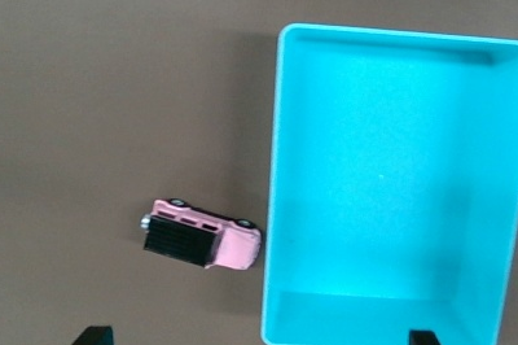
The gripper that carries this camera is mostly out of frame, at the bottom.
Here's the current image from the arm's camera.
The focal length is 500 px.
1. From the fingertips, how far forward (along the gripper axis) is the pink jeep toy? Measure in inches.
14.6
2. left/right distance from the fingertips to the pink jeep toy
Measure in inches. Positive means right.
-4.0
